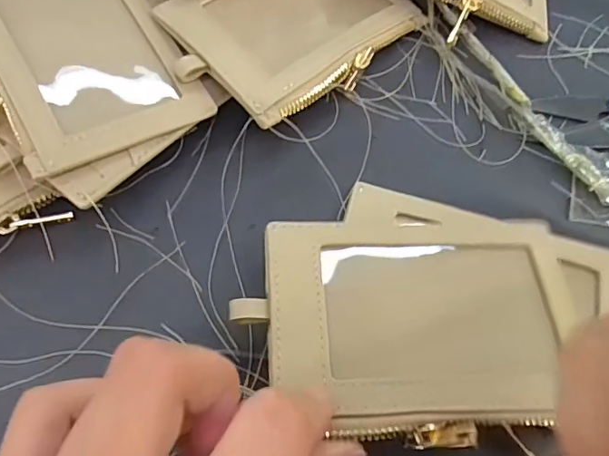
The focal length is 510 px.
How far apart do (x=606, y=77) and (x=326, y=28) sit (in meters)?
0.136

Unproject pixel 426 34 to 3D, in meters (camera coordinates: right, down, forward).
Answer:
(0.059, -0.094, 0.247)

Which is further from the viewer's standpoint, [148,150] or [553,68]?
[553,68]

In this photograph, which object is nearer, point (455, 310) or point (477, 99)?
point (455, 310)

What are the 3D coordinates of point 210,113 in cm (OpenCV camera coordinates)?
(-3.9, -4.7, 20.9)

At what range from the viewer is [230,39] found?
212 mm

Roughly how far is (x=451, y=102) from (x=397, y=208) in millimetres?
64

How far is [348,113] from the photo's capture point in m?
0.226

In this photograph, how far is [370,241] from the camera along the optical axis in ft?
0.632

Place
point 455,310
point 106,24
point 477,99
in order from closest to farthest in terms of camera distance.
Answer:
point 455,310
point 106,24
point 477,99

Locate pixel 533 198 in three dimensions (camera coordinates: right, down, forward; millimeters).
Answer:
(96, -13, 218)

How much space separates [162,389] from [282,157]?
5.06 inches

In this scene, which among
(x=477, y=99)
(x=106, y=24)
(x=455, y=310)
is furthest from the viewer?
(x=477, y=99)

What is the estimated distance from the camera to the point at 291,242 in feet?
0.606

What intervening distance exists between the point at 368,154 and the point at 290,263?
67mm

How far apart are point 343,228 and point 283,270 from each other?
0.102ft

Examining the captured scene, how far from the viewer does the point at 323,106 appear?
22.6 centimetres

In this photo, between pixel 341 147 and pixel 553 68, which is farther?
pixel 553 68

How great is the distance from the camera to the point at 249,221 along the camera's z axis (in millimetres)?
205

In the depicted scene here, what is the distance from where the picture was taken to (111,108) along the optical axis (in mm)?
195

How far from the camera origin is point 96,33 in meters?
0.204

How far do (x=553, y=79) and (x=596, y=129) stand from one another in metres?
0.031

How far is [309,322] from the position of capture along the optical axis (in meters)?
0.169
